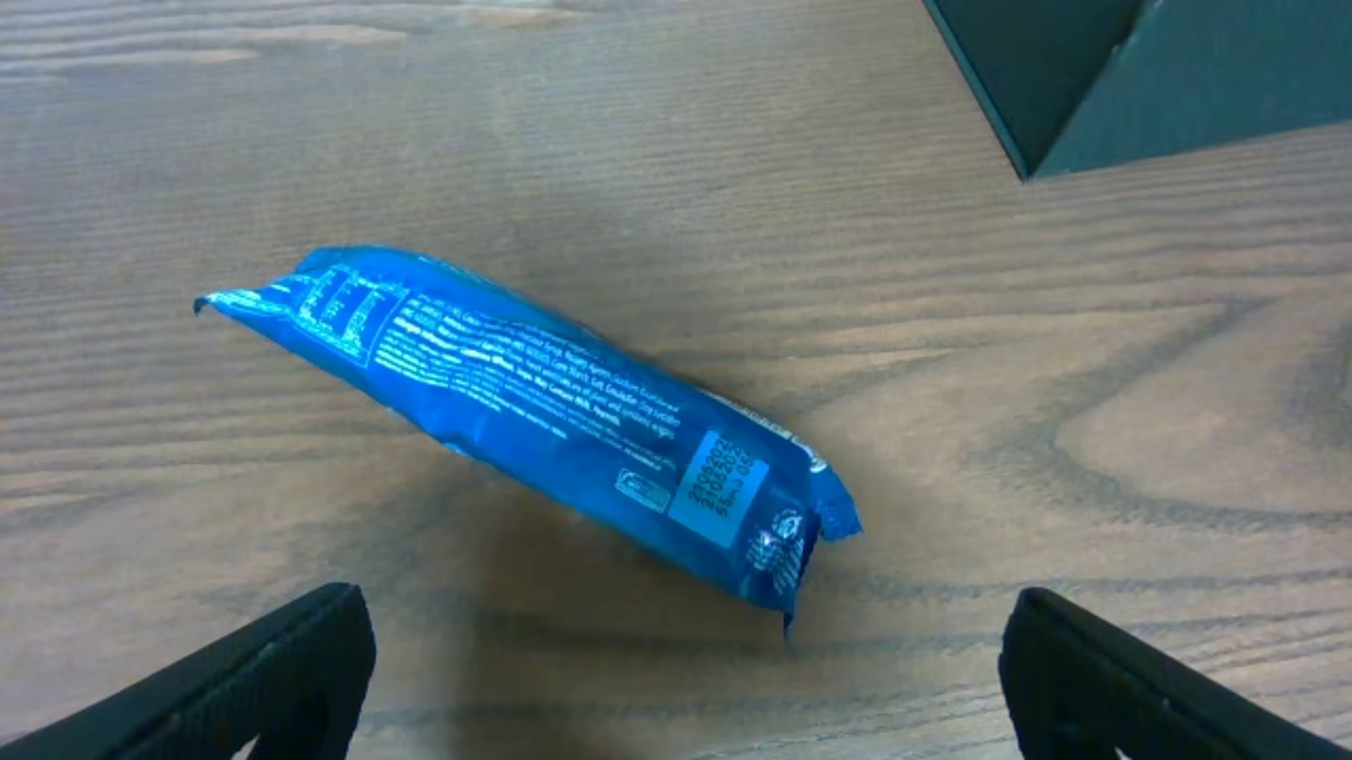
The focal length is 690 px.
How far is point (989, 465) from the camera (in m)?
0.206
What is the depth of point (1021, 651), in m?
0.090
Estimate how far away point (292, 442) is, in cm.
20.9
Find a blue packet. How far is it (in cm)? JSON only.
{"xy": [664, 461], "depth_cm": 16.5}
